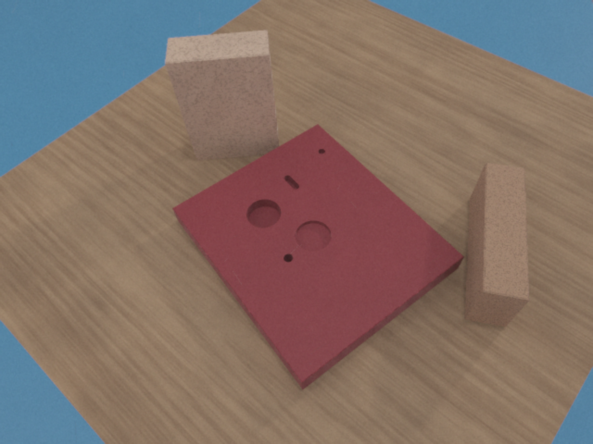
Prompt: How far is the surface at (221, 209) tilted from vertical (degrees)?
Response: 90

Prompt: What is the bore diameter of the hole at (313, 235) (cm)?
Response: 2

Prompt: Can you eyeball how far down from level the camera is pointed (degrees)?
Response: 57

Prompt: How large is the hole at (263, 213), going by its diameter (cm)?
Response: 2

